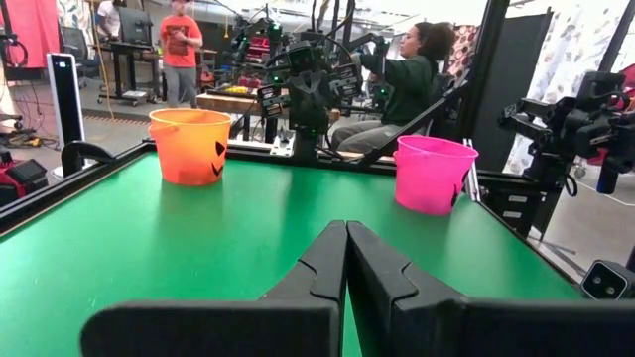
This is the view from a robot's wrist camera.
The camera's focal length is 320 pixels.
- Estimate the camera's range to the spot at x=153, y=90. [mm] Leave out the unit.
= 5227
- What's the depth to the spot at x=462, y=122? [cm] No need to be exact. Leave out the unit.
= 73
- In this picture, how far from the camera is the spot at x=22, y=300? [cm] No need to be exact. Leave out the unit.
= 29
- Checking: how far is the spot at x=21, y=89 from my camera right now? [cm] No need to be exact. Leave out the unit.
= 412
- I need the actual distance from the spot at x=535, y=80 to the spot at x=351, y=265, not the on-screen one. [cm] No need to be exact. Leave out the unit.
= 342
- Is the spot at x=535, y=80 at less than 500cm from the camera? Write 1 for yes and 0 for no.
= 1
